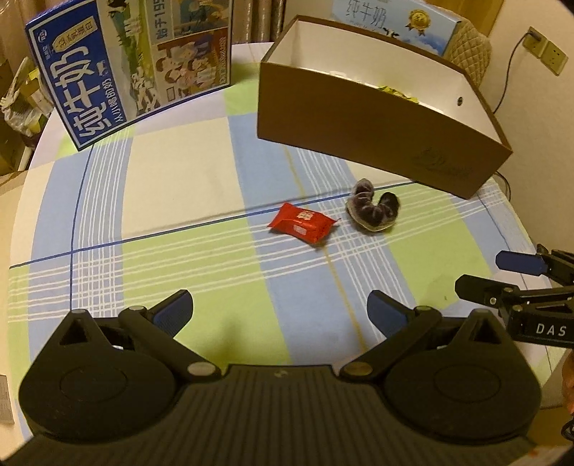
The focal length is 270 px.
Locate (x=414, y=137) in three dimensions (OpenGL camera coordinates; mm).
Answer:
(159, 112, -281)

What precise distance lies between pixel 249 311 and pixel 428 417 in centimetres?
21.4

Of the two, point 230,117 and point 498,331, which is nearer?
point 498,331

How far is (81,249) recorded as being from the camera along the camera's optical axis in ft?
0.80

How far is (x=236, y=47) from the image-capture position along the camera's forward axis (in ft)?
1.60

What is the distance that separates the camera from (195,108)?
14.54 inches

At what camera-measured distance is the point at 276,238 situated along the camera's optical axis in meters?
0.28

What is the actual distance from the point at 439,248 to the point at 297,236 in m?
0.18

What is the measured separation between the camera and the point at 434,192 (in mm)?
343

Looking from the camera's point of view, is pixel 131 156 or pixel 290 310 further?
pixel 131 156

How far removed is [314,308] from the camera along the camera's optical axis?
0.25 metres

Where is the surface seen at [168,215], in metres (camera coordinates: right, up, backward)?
(-0.125, 0.017, -0.279)

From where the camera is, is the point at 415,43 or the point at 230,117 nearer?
the point at 230,117

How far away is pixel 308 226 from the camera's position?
0.858ft

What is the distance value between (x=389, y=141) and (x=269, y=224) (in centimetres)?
17.8

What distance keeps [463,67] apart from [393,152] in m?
0.68

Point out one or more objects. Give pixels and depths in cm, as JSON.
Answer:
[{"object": "tabletop", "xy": [201, 186], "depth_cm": 30.1}]

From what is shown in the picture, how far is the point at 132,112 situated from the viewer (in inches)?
12.74
